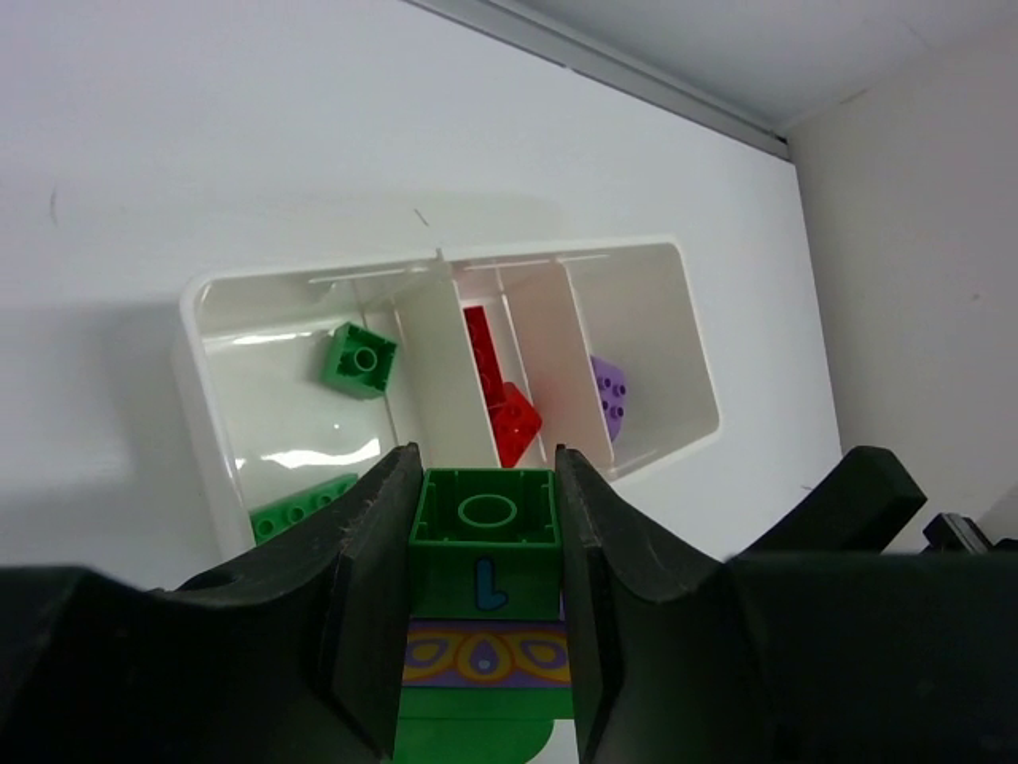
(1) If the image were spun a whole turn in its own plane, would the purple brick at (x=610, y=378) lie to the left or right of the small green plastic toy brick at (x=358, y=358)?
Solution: right
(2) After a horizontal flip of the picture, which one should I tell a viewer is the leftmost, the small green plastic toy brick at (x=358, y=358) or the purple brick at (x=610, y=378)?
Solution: the purple brick
